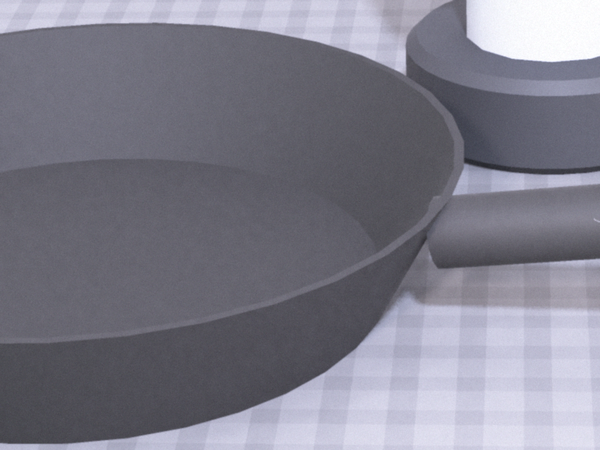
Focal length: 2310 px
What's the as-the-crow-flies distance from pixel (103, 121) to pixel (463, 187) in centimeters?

Approximately 13.0 centimetres.

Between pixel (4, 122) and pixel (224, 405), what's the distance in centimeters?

Approximately 20.0 centimetres.

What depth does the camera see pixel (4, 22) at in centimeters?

Approximately 96.1 centimetres.

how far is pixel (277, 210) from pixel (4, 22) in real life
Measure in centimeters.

Approximately 23.4 centimetres.

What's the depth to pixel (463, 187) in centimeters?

Approximately 79.3 centimetres.

